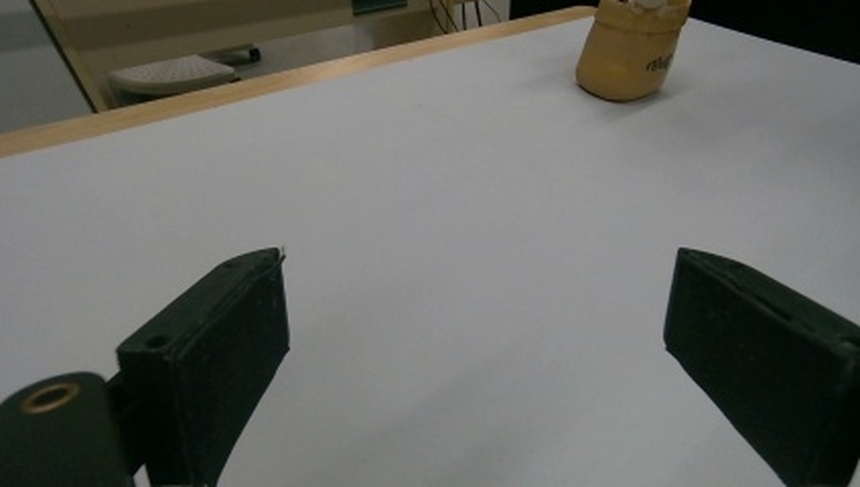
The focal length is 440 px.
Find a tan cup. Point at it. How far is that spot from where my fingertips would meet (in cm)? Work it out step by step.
Where the fingertips would meet: at (467, 272), depth ~ 11.4 cm
Tan cup: at (627, 51), depth ~ 36.8 cm
Ahead = object depth - fingertip depth = 36.8 - 11.4 = 25.4 cm
Right of the fingertips ~ 15.6 cm
Down from the fingertips ~ -16.8 cm
Total distance = sqrt(ahead**2 + right**2 + down**2) = sqrt(25.4**2 + 15.6**2 + (-16.8)**2) = 34.2 cm
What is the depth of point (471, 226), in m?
0.270
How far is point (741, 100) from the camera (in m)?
0.402
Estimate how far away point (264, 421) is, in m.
0.178
